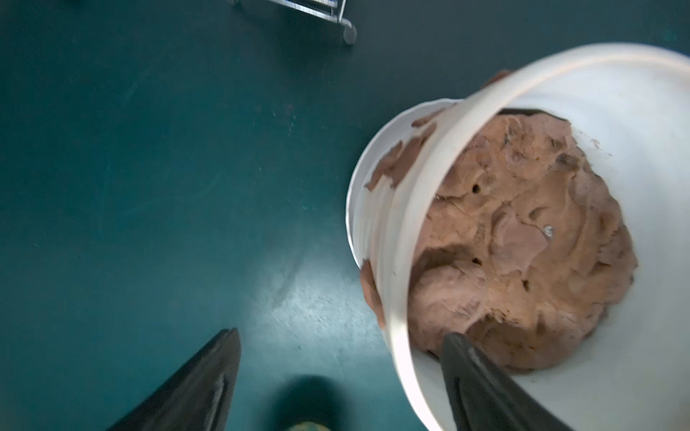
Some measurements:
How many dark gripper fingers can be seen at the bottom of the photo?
Two
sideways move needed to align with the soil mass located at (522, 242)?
right: 11.9 cm
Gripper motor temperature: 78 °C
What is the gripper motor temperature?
78 °C
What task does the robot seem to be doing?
Gripping a container's rim
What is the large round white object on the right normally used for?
It is normally used for holding or carrying materials.
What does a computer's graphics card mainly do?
It processes and produces the images shown on the screen.
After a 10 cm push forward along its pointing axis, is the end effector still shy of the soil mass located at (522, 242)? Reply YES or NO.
NO
